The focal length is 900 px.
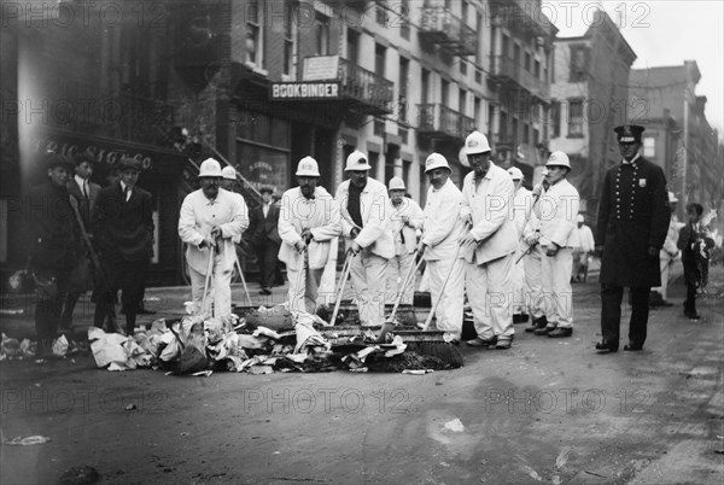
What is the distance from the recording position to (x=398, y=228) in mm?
12445

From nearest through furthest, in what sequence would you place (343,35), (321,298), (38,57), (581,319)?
(38,57)
(321,298)
(581,319)
(343,35)

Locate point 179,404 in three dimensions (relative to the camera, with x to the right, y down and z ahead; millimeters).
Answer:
(-1215, 1078, 5961)

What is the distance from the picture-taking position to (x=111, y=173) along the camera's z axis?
13.3m

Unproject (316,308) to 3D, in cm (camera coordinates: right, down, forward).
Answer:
(-50, 73, 990)

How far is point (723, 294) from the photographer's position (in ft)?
51.7

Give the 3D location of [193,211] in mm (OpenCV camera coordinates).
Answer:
(-1815, -332, 9672)

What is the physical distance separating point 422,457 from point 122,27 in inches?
148

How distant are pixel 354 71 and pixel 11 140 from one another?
700 inches

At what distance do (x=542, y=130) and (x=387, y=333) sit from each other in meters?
42.6

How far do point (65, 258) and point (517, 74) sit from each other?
35.4m

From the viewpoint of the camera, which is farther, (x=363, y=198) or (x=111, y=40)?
(x=363, y=198)

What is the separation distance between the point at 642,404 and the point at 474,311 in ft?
10.8

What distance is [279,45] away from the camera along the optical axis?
59.9 feet

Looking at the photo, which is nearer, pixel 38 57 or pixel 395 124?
pixel 38 57

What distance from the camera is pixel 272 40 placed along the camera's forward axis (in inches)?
711

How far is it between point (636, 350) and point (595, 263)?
26.0 metres

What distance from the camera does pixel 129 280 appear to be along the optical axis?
9.23 m

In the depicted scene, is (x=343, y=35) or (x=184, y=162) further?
(x=343, y=35)

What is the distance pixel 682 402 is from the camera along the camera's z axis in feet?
20.3

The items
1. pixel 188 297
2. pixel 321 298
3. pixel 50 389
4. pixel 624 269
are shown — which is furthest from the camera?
pixel 188 297

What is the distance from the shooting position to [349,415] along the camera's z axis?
18.4 ft

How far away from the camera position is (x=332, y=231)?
9836mm
